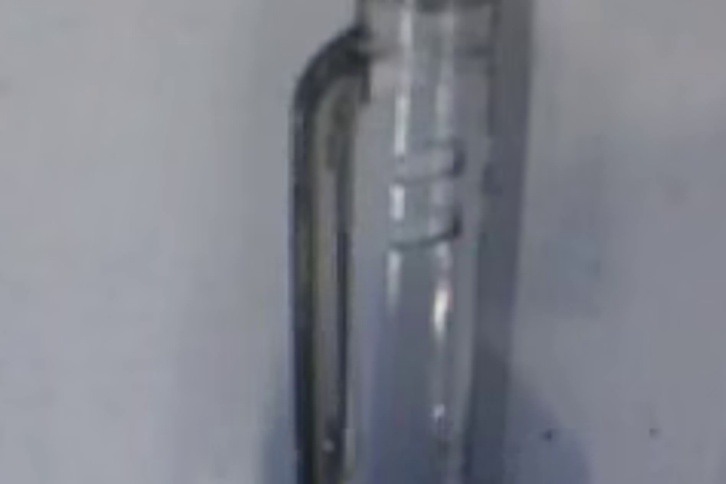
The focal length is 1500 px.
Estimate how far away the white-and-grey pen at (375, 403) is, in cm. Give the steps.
Real span ~ 1.4 cm
Opposite edges: (299, 399), (471, 409)
Span in pixels = sqrt((471 - 299)**2 + (409 - 399)**2) = 172 px
Depth = focal length * real span / span in pixels = 1500 * 1.4 / 172 = 12.2 cm
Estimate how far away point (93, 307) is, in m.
0.129
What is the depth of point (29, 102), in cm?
12.5
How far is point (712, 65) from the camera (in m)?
0.116
